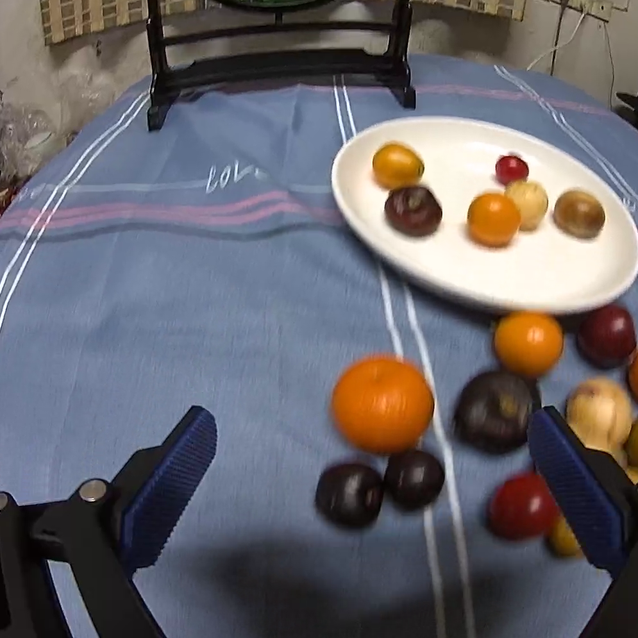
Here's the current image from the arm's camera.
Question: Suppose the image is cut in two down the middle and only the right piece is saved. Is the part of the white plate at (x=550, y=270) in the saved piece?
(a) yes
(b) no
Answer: a

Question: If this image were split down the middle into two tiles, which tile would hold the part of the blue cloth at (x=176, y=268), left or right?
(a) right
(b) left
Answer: b

